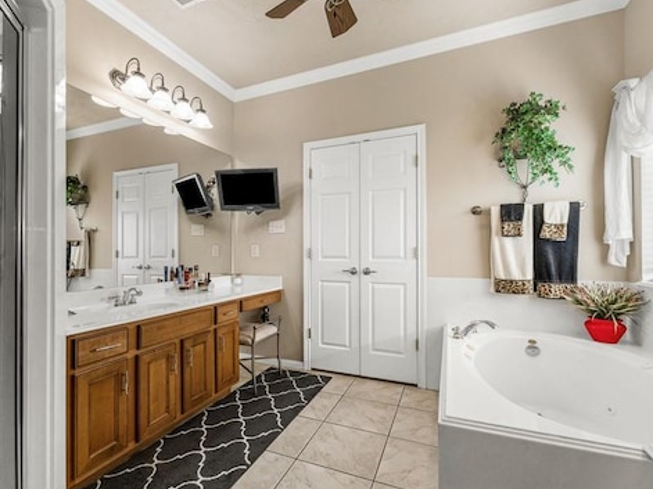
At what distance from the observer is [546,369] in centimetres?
220

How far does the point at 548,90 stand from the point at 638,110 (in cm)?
60

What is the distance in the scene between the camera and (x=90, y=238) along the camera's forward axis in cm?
199

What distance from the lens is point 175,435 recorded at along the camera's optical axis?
1911 mm

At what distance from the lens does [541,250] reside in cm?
244

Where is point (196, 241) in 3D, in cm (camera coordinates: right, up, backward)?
(-118, 2, -283)

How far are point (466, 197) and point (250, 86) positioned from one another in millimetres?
2332

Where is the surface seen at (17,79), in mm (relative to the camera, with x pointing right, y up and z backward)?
(-1206, 640, -1165)

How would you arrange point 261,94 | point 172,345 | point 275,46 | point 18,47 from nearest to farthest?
point 18,47
point 172,345
point 275,46
point 261,94

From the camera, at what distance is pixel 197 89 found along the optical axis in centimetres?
290

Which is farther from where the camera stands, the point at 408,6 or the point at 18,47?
the point at 408,6

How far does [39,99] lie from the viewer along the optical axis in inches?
47.0

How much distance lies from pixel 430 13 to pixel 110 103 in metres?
2.32

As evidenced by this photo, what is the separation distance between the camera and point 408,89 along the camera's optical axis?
2.83 meters

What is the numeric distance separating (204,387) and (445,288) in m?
1.96

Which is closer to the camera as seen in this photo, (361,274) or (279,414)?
(279,414)

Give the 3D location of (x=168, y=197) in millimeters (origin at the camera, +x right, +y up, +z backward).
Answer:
(-1319, 388, -2590)

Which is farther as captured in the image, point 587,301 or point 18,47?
point 587,301

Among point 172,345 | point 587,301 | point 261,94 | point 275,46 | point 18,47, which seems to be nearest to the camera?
point 18,47

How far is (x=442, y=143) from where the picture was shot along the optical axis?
272cm

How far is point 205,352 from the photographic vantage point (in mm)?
2199

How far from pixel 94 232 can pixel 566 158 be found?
3.20m

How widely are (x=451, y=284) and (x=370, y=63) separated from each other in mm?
2022
